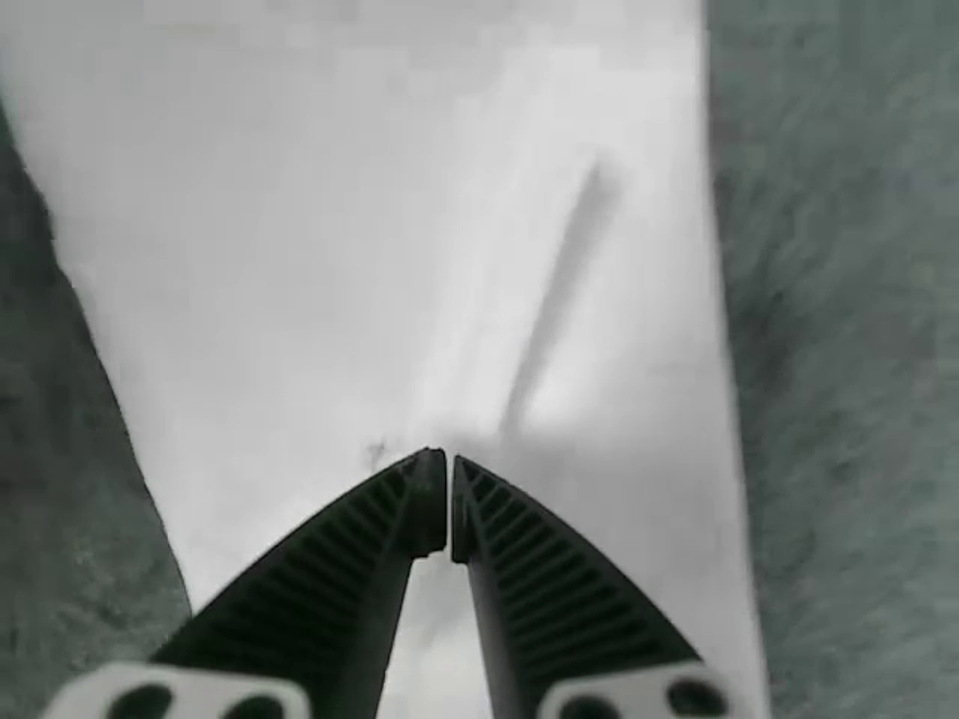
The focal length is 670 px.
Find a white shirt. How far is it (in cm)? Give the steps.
Pixel: (391, 255)
Opposite edges: (102, 358), (727, 358)
Span in the image = 727 − 102 = 625 px
Real span ≈ 13.7 cm
Depth = focal length × real span / span in the image = 670 × 13.7 / 625 = 14.7 cm
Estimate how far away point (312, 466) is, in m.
0.153
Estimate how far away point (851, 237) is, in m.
0.154
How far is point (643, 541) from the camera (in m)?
0.165
